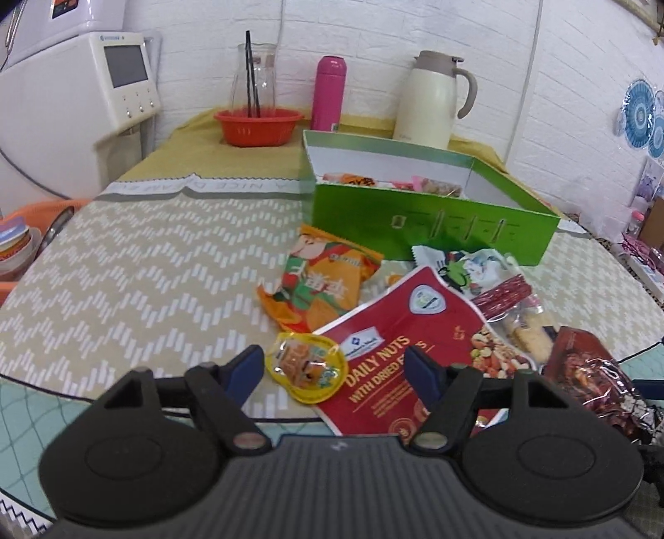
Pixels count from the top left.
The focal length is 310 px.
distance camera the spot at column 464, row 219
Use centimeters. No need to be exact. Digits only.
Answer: 27
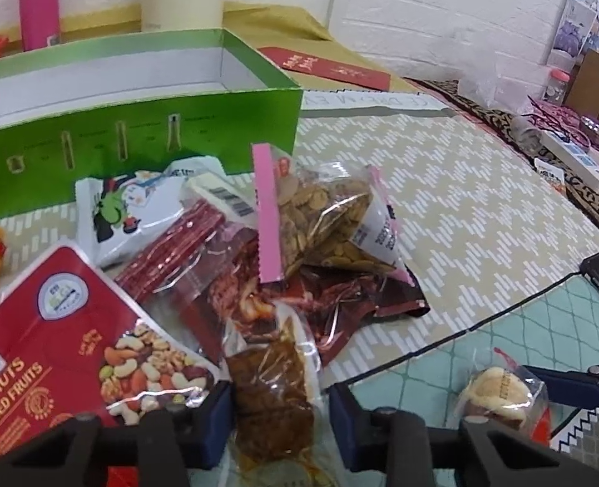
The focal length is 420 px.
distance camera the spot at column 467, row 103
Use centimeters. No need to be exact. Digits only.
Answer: 84
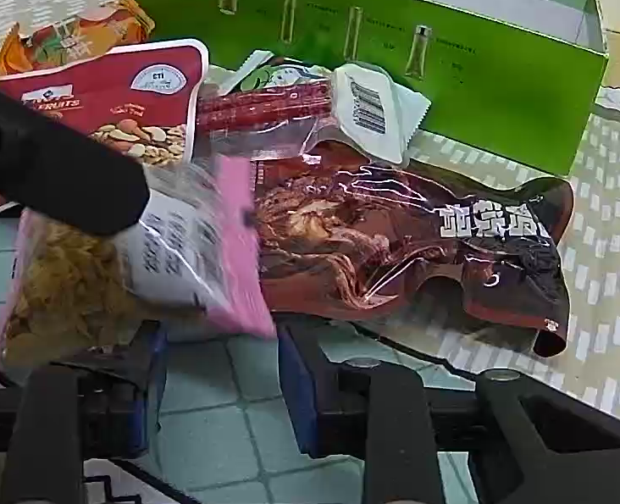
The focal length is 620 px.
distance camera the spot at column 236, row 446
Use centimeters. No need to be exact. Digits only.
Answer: 17
